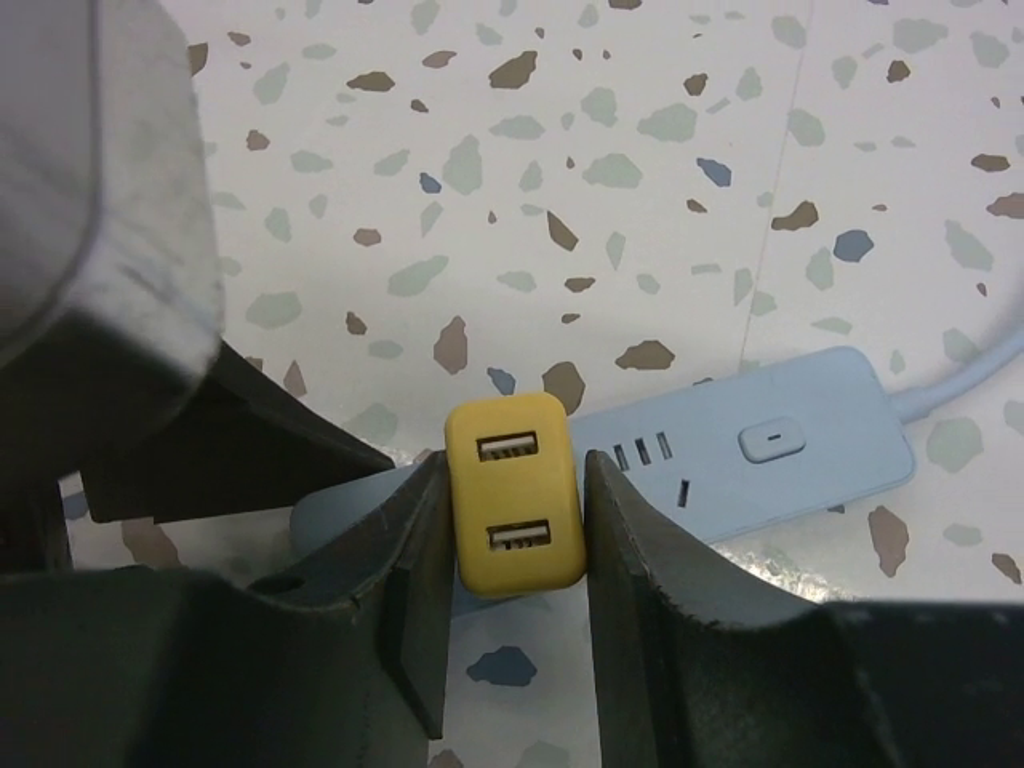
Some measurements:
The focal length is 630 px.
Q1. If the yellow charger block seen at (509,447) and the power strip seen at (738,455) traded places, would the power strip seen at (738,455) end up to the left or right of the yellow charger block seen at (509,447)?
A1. left

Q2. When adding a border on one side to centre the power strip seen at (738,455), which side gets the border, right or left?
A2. right

